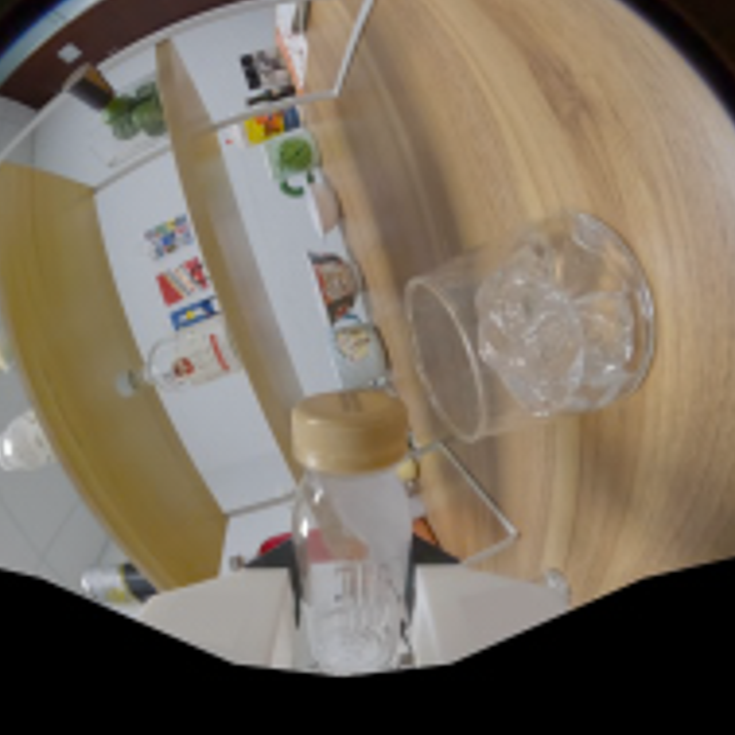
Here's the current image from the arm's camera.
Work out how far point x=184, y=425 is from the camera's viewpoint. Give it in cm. 202.2 cm
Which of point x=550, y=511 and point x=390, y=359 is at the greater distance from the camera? point x=390, y=359
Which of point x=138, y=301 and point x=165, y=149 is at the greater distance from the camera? point x=138, y=301
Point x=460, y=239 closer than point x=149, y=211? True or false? true
